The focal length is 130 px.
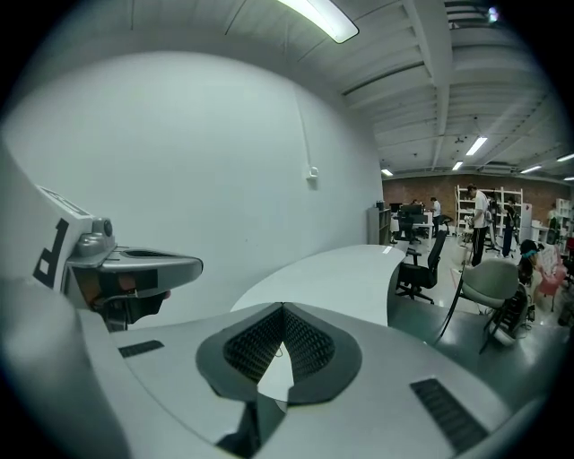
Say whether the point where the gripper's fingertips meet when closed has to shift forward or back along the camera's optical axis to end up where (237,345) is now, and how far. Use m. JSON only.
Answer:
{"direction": "back", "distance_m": 0.046}

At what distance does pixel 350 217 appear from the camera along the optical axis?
1.279m

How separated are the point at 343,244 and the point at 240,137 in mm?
1168

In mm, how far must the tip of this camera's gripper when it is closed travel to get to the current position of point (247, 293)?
534

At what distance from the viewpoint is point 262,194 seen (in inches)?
27.65

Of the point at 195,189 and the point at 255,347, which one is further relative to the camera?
the point at 195,189

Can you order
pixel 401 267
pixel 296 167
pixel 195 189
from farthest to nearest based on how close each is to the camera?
pixel 401 267 > pixel 296 167 > pixel 195 189

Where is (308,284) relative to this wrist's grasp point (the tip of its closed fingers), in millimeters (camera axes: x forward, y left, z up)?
(492, -124, -167)

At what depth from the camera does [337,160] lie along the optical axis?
1091 mm

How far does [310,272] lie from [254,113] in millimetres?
957

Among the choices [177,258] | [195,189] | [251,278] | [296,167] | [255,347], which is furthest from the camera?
[296,167]

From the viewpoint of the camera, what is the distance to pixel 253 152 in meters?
0.643

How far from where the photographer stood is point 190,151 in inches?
18.42

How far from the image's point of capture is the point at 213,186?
1.805 ft

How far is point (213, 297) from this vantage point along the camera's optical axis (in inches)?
22.74

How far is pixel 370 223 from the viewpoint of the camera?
5.009 feet

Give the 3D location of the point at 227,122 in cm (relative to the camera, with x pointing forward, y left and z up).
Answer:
(53.9, 28.4, 58.0)

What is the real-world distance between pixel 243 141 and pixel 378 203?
185.6cm

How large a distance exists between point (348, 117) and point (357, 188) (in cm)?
90.0

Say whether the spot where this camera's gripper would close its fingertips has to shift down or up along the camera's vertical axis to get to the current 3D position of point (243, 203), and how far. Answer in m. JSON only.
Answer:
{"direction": "up", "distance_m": 0.215}

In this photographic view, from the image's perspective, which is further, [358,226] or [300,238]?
[358,226]

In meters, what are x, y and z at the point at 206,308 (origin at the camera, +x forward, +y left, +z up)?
(0.556, 0.367, -0.345)

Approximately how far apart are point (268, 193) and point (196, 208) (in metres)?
0.373

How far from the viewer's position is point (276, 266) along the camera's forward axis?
792mm

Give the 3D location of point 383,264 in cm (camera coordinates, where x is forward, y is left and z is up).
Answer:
(66.0, -56.5, -15.9)

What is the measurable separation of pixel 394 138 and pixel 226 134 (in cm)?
355.8
